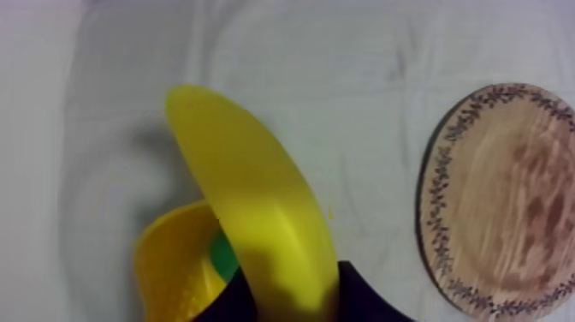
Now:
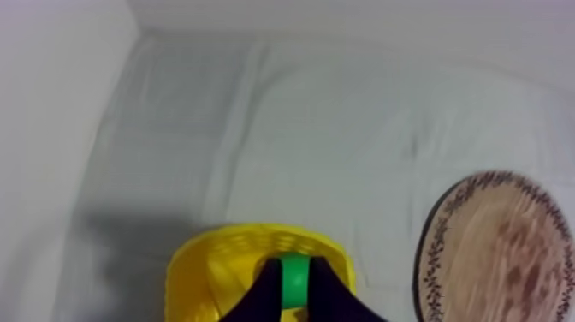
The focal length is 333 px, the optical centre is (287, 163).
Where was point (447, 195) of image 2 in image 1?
[447, 118]
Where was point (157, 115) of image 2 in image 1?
[115, 86]
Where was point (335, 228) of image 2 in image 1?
[319, 175]
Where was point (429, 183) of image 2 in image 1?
[425, 107]
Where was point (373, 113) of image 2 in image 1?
[348, 31]
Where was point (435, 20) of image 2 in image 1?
out of view
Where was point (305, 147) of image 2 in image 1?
[272, 87]
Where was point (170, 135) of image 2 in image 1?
[132, 105]
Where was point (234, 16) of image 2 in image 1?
out of view
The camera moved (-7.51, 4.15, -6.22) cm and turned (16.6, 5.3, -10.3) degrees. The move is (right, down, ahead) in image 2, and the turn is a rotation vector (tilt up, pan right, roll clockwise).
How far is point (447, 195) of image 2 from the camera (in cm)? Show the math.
Match in image 1: (447, 118)
Lens distortion: too large to triangulate
Depth ~ 44.6 cm
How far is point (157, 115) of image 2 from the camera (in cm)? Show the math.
Match in image 1: (115, 86)
Lens distortion: too large to triangulate
Depth ~ 49.7 cm
